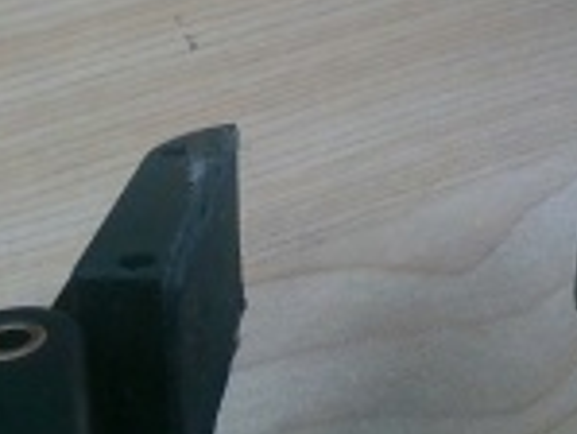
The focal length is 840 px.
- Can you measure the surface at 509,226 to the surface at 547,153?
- about 1.9 centimetres
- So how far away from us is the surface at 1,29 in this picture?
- about 18.3 centimetres
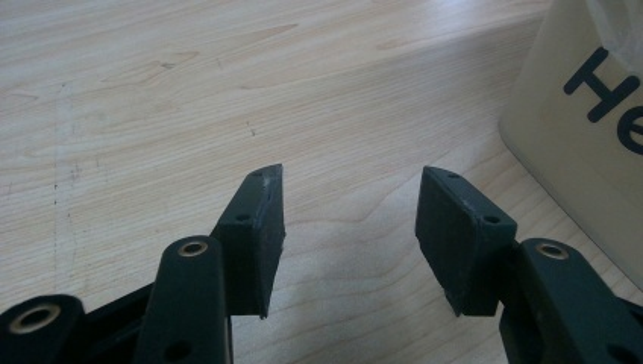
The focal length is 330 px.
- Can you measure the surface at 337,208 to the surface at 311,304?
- about 4.3 centimetres
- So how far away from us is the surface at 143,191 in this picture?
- about 15.6 centimetres
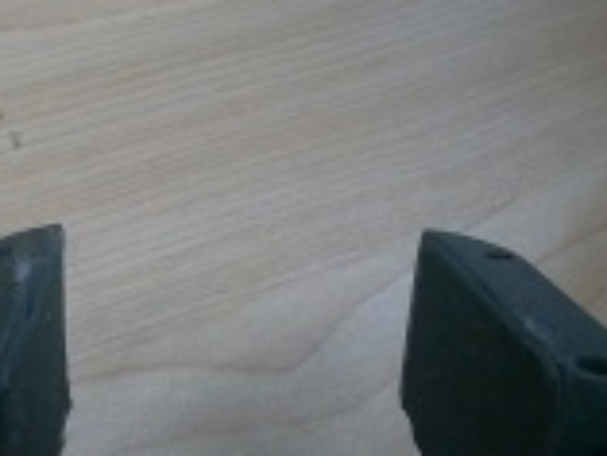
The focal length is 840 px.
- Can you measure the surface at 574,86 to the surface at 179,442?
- about 11.9 centimetres
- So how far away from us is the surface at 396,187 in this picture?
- about 17.2 centimetres
